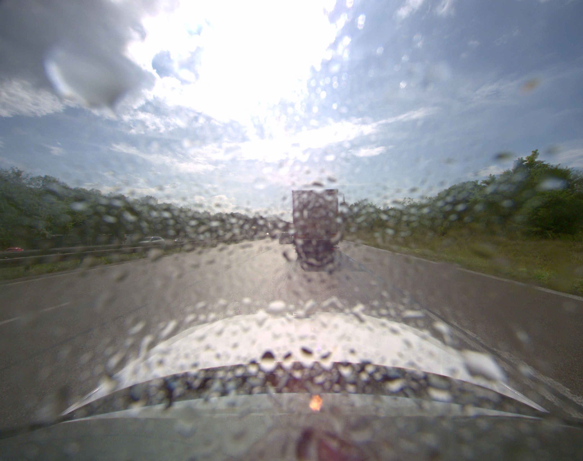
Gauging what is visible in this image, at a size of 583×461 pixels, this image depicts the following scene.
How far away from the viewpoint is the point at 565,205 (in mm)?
11909

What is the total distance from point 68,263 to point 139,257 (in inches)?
130

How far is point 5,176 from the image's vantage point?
1153 inches

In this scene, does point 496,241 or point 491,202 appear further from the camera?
point 491,202

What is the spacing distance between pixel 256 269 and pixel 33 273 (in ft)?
27.0

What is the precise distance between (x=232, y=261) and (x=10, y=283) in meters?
7.68

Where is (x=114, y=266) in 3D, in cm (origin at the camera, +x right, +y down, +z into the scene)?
(-872, 176, 1051)

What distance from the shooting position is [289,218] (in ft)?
40.4

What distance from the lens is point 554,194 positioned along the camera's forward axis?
12331 millimetres

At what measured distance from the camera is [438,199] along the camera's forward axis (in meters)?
24.6

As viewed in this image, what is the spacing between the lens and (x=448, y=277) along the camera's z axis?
6.74 m

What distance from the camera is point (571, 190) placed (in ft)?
44.5

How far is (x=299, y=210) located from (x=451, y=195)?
18977mm

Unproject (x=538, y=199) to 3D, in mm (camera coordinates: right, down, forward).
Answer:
(14405, -1702, 12925)

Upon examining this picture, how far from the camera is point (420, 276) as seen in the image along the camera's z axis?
696 centimetres

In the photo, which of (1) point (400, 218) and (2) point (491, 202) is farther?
(1) point (400, 218)

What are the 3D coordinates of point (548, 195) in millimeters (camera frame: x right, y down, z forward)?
(14602, -1942, 12609)

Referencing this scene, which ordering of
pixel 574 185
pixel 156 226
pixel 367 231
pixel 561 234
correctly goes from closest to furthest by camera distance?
1. pixel 561 234
2. pixel 574 185
3. pixel 367 231
4. pixel 156 226

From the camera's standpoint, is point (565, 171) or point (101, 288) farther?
point (565, 171)

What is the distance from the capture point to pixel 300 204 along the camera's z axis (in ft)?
40.1

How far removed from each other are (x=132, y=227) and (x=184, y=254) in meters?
42.6

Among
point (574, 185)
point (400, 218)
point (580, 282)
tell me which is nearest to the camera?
point (580, 282)

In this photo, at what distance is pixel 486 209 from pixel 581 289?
550 inches
